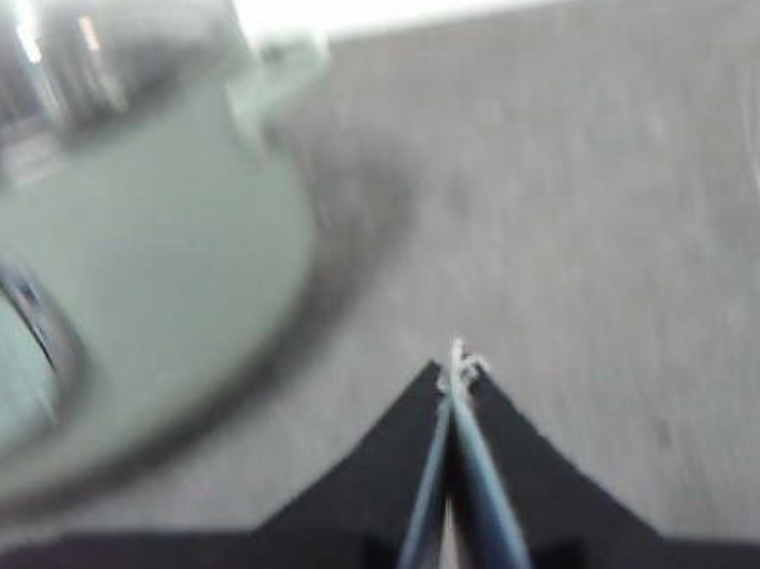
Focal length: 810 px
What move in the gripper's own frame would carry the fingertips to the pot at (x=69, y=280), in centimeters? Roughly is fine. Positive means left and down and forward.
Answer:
(13, 5, 13)
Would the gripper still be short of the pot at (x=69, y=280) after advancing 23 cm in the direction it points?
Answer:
no
